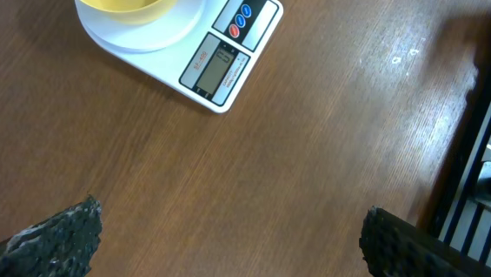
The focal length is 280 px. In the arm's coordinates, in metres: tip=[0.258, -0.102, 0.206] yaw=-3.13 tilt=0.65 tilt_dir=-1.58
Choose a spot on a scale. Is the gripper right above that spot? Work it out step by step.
Scale: at (197, 49)
Spot straight below the gripper: (231, 189)
Gap right in the picture ~ -0.039 m
Gap up in the picture ~ 0.150 m
Picture right, in the arm's axes = (cos(yaw), sin(yaw)) = (cos(-3.13), sin(-3.13)) = (-1.000, -0.012)
Picture up, in the arm's axes = (-sin(yaw), cos(yaw)) = (0.012, -1.000)
Move = gap right * picture right + gap up * picture up = -0.039 * (-1.000, -0.012) + 0.150 * (0.012, -1.000) = (0.041, -0.150) m
Target = tip + move = (0.258, -0.102) + (0.041, -0.150) = (0.299, -0.252) m
Length of the move = sqrt(0.041**2 + (-0.150)**2) = 0.156 m
Lined up (within 0.02 m)? 0.156 >= 0.02, so no
